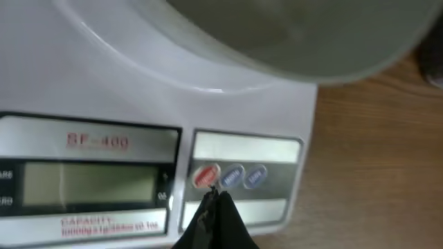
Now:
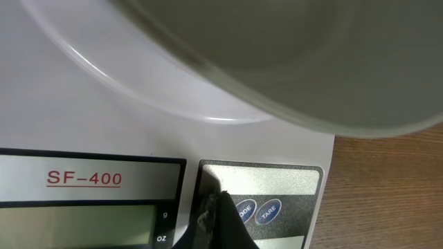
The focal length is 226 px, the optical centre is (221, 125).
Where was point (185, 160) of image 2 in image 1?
[181, 128]
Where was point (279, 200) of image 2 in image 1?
[264, 167]
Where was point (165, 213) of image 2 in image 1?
[165, 175]
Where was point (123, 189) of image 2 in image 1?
[129, 152]
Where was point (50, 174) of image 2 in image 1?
[69, 136]
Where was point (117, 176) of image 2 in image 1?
[124, 139]
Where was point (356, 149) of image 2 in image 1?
[336, 128]
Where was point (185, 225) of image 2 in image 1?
[182, 188]
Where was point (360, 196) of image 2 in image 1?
[340, 170]
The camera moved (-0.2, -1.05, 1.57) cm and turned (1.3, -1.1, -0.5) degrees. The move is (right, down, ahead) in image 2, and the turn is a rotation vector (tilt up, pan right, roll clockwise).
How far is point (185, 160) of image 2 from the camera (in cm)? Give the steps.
Same point in image 1: (181, 128)
Lens distortion: small
With the camera's turn undone = (181, 128) rotated by (-1.3, 1.1, 0.5) degrees = (185, 133)
Parallax in y = 133 − 160 = -27 px
Pixels from centre = 133 − 125 = 8 px
Depth = (focal length × move down − pixels from centre × move ahead) / parallax = (226 × (-1.05) − 8 × 1.57) / (-27) = (-237.3 − 12.56) / (-27) = -249.86 / (-27) = 9.3 cm
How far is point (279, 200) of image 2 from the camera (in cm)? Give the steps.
Same point in image 1: (264, 167)
Lens distortion: small
With the camera's turn undone = (264, 167) rotated by (-1.3, 1.1, 0.5) degrees = (268, 173)
Parallax in y = 173 − 200 = -27 px
Pixels from centre = 173 − 125 = 48 px
Depth = (focal length × move down − pixels from centre × move ahead) / parallax = (226 × (-1.05) − 48 × 1.57) / (-27) = (-237.3 − 75.36) / (-27) = -312.66 / (-27) = 11.6 cm
